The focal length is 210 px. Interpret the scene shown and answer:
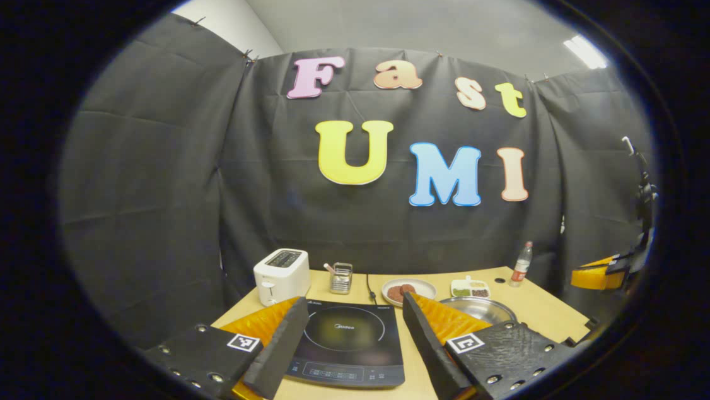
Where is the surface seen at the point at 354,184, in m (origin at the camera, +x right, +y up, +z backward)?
(-0.001, 0.077, -0.889)

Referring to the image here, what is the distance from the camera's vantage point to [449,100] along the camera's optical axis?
0.849 m

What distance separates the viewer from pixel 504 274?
0.766 meters

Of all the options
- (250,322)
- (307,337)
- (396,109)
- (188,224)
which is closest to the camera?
(250,322)

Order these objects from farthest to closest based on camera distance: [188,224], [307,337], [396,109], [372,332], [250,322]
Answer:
1. [396,109]
2. [188,224]
3. [372,332]
4. [307,337]
5. [250,322]

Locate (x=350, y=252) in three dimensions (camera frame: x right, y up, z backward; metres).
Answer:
(-0.019, -0.279, -0.911)

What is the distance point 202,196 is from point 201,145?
0.888 feet

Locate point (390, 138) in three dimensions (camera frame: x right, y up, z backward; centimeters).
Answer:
(16.2, 31.9, -87.3)

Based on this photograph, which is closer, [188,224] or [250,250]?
[188,224]

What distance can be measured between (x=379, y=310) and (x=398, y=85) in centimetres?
110.0

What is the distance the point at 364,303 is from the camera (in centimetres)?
62.8

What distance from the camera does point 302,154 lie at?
884 millimetres

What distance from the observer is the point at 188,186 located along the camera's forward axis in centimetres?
65.3

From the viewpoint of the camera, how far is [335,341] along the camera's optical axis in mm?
369

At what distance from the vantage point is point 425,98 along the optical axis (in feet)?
2.797

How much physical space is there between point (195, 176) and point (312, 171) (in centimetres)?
55.9

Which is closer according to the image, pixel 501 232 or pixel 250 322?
pixel 250 322

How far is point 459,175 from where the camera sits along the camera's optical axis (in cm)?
87.7

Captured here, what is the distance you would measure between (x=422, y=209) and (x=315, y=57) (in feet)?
3.595

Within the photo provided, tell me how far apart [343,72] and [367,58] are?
17.9 centimetres

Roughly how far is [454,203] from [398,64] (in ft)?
2.941

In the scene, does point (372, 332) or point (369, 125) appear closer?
point (372, 332)

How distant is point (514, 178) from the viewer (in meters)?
0.856
